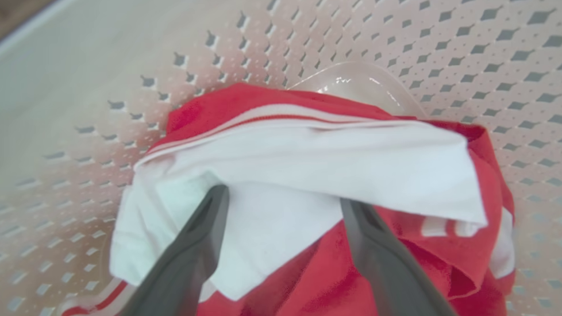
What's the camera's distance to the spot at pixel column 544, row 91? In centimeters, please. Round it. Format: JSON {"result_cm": 11}
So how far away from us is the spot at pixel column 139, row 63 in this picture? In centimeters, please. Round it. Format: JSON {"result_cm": 9}
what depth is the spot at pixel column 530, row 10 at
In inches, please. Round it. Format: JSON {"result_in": 4}
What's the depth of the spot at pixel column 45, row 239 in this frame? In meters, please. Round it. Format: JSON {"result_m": 0.14}
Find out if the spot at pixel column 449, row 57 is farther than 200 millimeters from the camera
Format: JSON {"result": false}
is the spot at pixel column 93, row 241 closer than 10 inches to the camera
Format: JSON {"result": true}
